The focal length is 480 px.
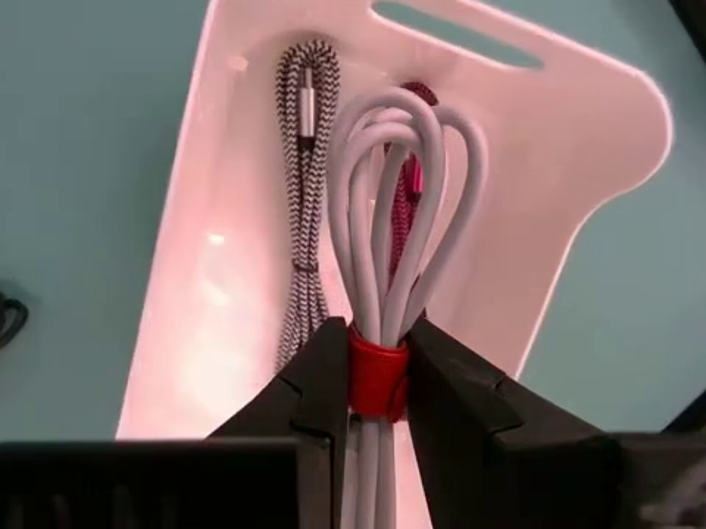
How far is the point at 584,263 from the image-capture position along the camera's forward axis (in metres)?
0.236

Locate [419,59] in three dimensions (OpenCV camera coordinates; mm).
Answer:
(25, -77, 180)

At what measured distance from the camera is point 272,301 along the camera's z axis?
0.208 meters

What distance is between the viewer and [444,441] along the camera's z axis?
0.254ft

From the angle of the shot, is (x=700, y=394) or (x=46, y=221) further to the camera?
(x=700, y=394)

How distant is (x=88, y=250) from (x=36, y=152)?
42mm

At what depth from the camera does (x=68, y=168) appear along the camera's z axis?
0.181 meters

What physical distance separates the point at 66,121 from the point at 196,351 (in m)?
0.106

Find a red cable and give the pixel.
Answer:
[406,206]

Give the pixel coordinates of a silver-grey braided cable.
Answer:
(306, 162)

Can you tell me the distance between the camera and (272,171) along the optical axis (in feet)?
0.637

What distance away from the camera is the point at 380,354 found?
0.091 m

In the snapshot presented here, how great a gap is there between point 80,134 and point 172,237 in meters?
0.052

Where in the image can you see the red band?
(375, 366)

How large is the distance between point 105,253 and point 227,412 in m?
0.088

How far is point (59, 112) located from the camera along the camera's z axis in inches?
6.94

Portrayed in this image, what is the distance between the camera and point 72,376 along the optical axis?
0.201m

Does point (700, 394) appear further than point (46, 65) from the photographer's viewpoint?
Yes

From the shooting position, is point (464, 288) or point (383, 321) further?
point (464, 288)

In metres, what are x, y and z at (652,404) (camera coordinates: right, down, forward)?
(0.165, 0.078, 0.268)
